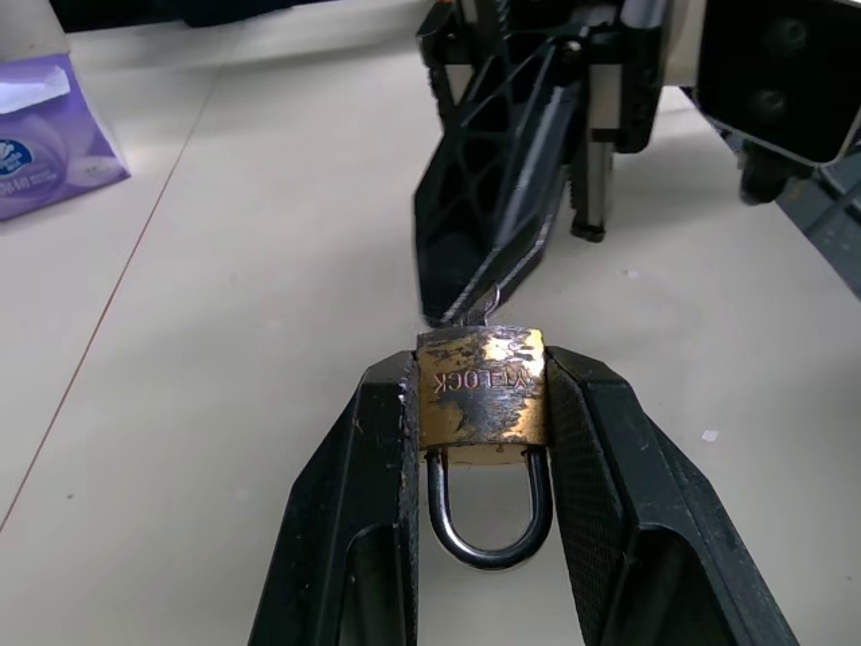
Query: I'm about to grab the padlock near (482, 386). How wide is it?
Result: Looks like 2 cm.
